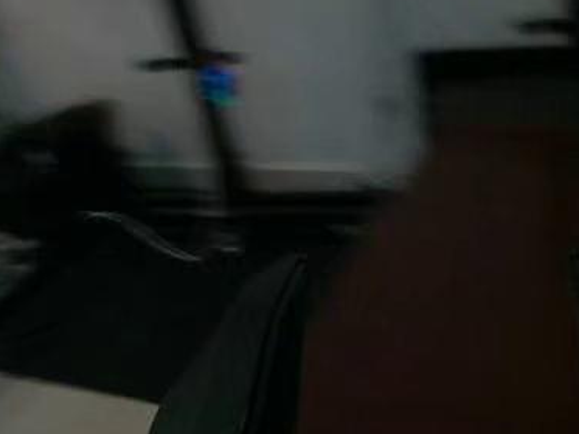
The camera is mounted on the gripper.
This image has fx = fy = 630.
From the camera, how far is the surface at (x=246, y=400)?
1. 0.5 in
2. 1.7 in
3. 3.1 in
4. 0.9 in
3
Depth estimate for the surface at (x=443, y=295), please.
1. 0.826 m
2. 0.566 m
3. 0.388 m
3
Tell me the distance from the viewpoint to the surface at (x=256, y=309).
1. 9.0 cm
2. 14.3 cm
1
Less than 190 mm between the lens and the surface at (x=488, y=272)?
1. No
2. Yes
1
